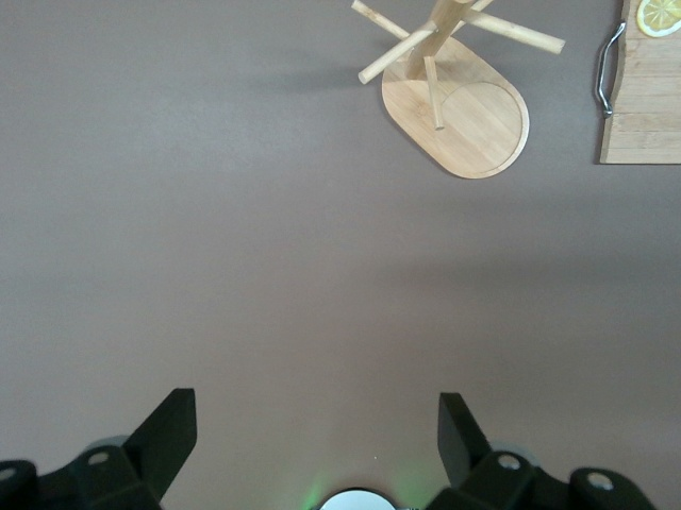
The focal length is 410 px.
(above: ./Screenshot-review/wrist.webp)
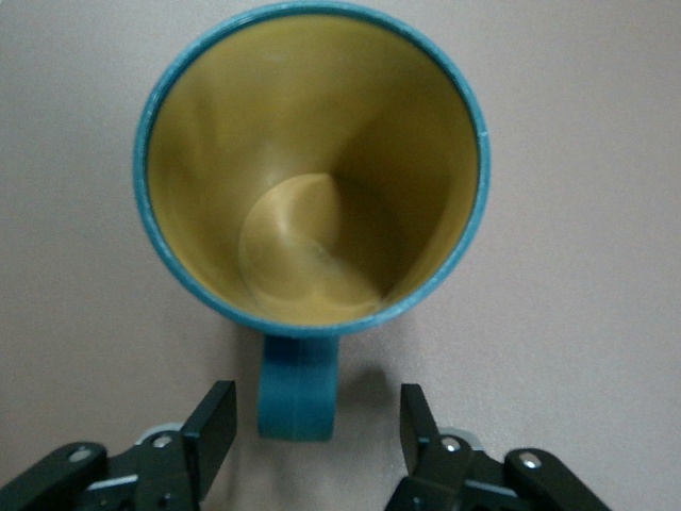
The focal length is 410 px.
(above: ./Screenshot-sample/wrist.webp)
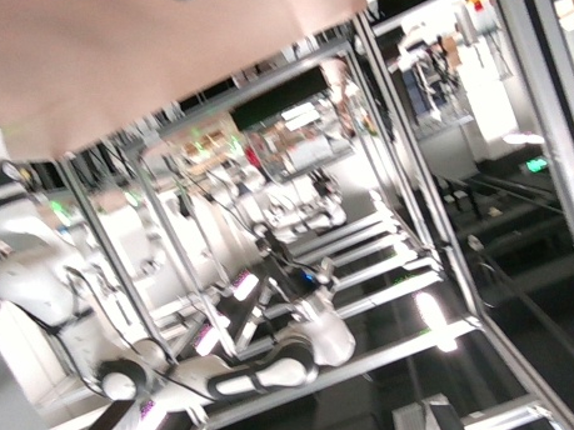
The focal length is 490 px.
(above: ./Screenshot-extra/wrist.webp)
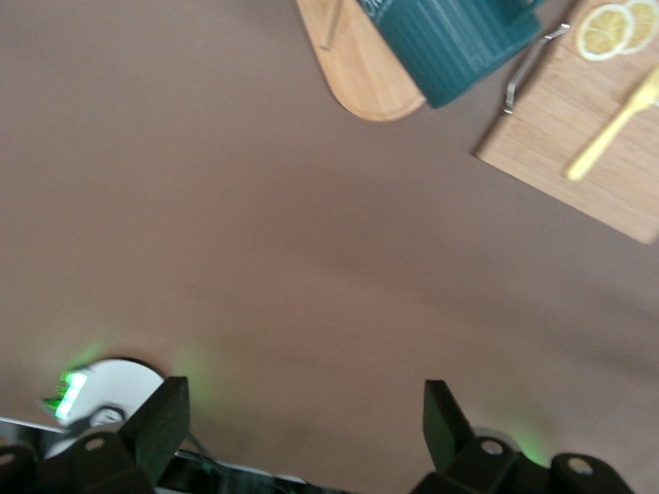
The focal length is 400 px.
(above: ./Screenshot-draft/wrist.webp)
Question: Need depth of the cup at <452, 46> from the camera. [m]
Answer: 0.228

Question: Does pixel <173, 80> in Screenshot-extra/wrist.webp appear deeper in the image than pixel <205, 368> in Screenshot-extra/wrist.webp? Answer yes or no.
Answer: Yes.

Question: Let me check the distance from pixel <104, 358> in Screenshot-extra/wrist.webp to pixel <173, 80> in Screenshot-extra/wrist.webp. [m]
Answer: 0.832

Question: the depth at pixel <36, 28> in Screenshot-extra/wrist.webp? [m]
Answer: 0.826

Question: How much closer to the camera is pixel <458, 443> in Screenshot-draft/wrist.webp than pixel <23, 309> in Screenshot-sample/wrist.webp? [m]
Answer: 0.060

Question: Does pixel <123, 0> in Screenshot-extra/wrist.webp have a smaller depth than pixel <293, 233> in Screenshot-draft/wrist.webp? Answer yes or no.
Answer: No.

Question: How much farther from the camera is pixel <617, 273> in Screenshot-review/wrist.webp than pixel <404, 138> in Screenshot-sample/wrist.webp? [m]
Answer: 0.474

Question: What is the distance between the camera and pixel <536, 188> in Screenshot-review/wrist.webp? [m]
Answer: 0.583

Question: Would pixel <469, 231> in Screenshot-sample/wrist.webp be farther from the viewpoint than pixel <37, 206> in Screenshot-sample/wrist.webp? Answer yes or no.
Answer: No.

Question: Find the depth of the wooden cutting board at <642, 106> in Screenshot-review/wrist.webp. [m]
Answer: 0.540

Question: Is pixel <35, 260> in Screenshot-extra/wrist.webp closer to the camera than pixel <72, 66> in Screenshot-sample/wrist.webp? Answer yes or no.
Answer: No.

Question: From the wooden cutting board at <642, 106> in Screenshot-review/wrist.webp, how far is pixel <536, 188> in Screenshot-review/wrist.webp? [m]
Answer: 0.164

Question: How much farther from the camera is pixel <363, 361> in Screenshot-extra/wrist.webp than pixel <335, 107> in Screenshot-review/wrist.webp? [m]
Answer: 1.126

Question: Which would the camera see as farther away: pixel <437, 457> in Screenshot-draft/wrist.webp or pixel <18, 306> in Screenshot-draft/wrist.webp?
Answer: pixel <18, 306> in Screenshot-draft/wrist.webp

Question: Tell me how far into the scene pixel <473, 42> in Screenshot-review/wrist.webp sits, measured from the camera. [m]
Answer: 0.541

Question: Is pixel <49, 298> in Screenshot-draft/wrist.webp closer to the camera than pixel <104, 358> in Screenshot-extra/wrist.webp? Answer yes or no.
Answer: Yes.

